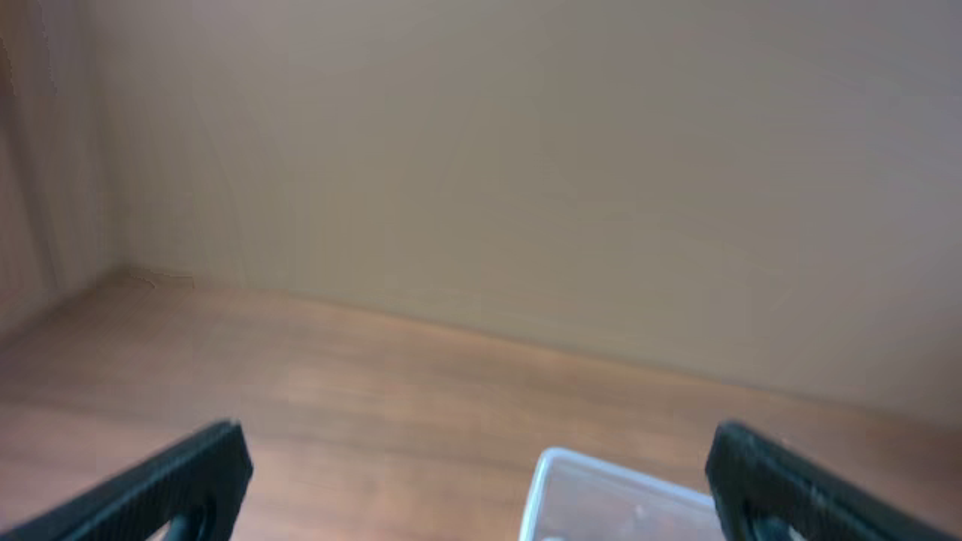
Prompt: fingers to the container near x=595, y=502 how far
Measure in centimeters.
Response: 42.4

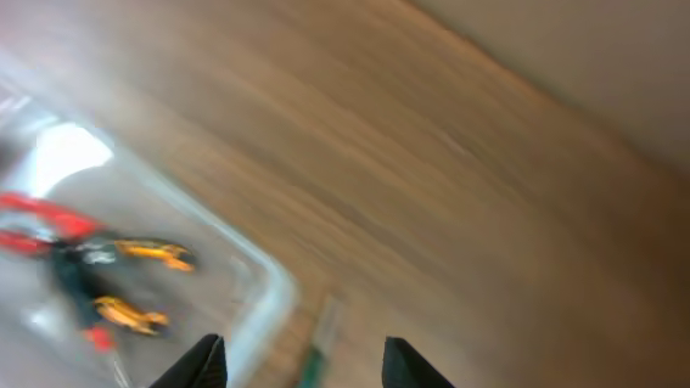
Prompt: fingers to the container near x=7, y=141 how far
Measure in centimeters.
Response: 38.5

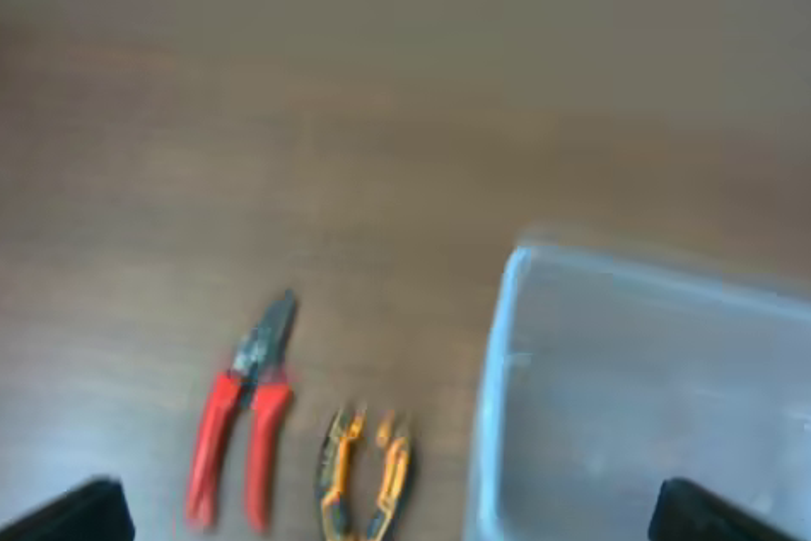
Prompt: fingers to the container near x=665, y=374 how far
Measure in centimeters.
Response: 37.6

